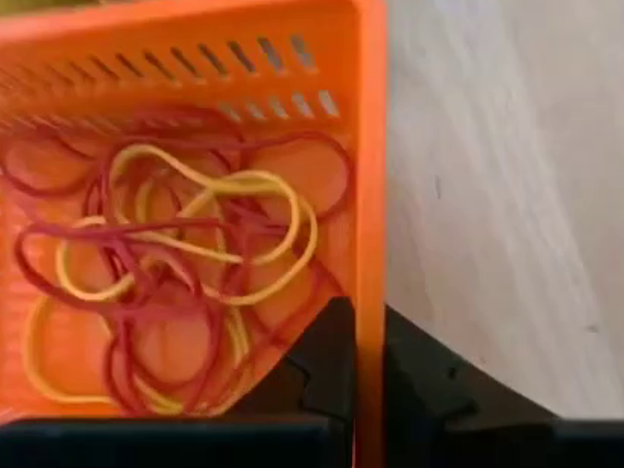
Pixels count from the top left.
camera to the spot at pixel (415, 272) distance pls
Use a full sentence.

Judging by eye, the spot at pixel (415, 272) is 15.9 centimeters from the camera.

Depth estimate for the spot at pixel (589, 292), please. Use a full sentence.

The spot at pixel (589, 292) has a depth from the camera of 14.6 centimeters.

Along the viewing direction, how far away is the spot at pixel (260, 222)? Use a full sentence.

From the viewpoint of this photo, the spot at pixel (260, 222) is 16.0 centimeters away.

From the camera, how far is the spot at pixel (492, 403)? Use a full sentence.

Relative to the camera, the spot at pixel (492, 403) sits at a depth of 6.1 centimeters.

Estimate the distance that separates the spot at pixel (492, 403) and the spot at pixel (390, 148). Use a full sentence.

The 3D distance between the spot at pixel (492, 403) and the spot at pixel (390, 148) comes to 11.4 centimeters.

the depth at the spot at pixel (390, 148)? Use a full sentence.

The spot at pixel (390, 148) appears at a camera distance of 16.4 centimeters.

From this vantage point, how far off is the spot at pixel (397, 284)? Use a full sentence.

In camera coordinates, the spot at pixel (397, 284) has a depth of 16.0 centimeters.

